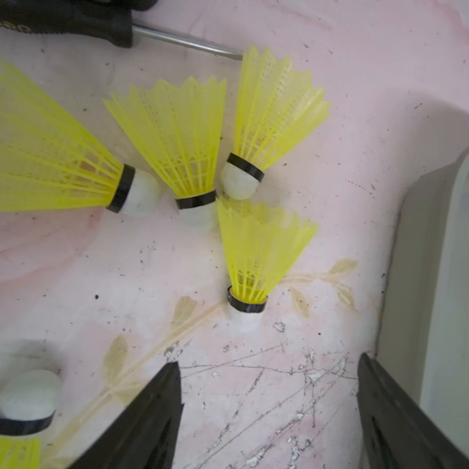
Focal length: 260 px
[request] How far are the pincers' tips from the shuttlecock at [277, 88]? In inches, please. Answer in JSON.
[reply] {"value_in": 5.2}
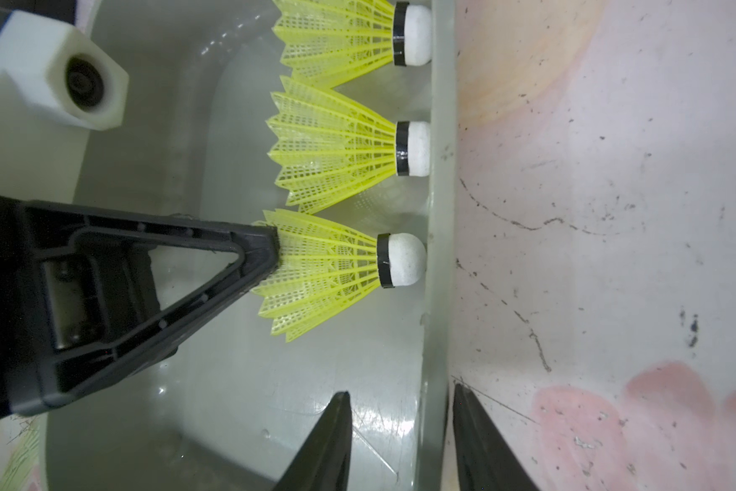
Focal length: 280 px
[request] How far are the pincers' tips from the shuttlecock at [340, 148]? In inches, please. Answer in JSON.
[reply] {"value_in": 4.3}
